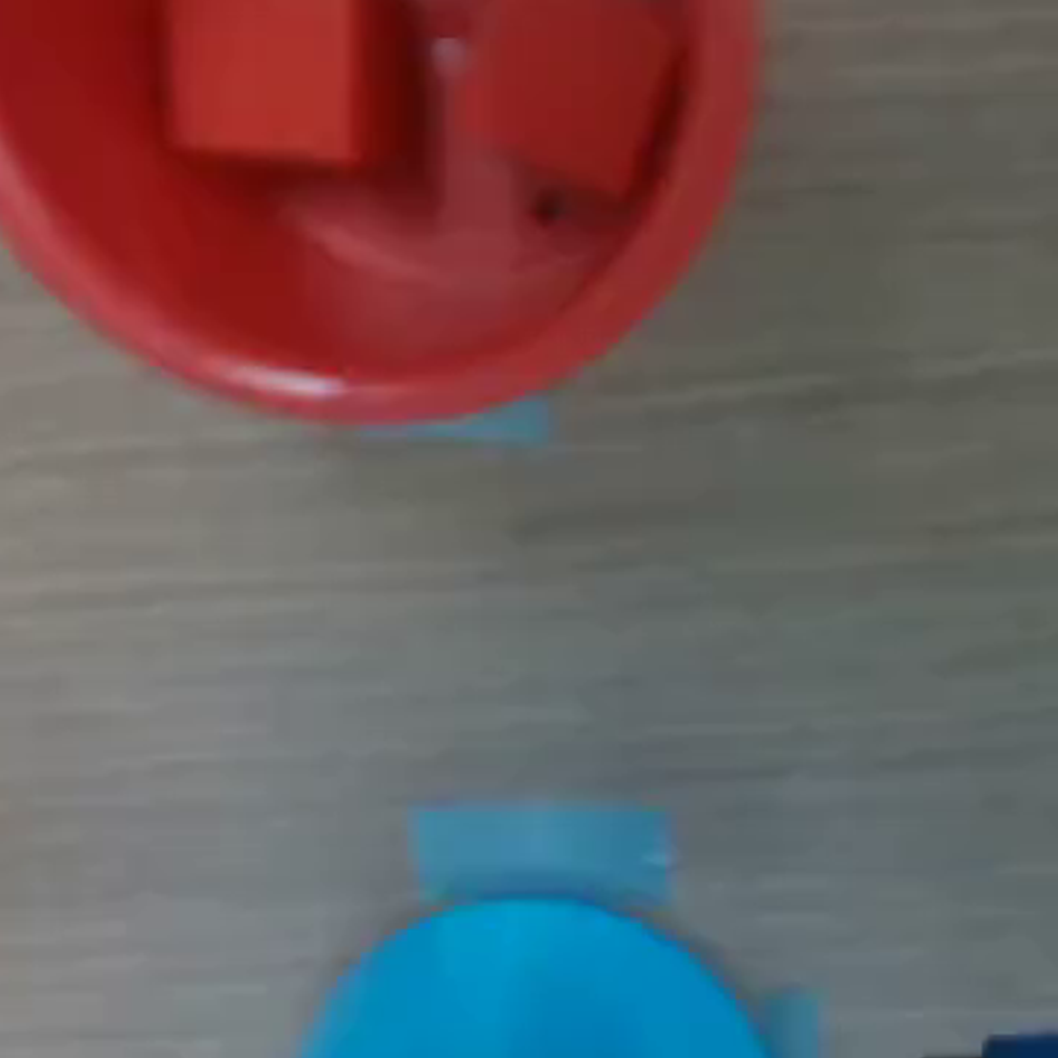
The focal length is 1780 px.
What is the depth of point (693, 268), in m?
0.281
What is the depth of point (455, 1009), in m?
0.263
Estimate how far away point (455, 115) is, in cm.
26.7
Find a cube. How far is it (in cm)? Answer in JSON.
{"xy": [291, 68], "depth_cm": 24.2}
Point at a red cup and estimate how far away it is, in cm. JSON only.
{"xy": [426, 291], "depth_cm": 27.4}
